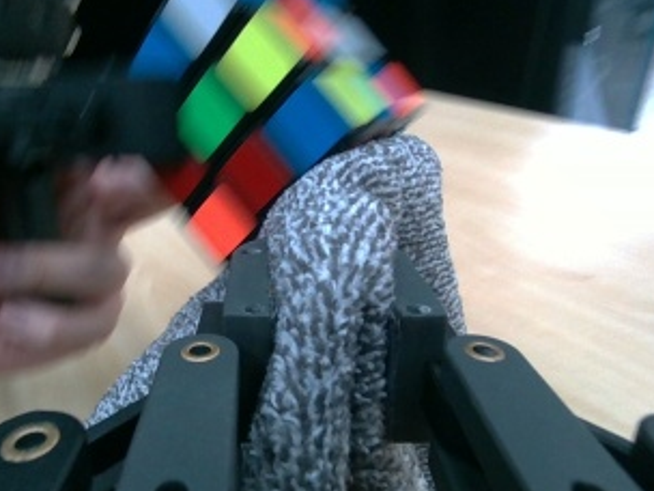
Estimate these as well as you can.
I want to know how far the cloth at (328, 315) is from the camera. 7.3 cm
Camera-wise, pixel (584, 248) or pixel (343, 416), which is closer? pixel (343, 416)
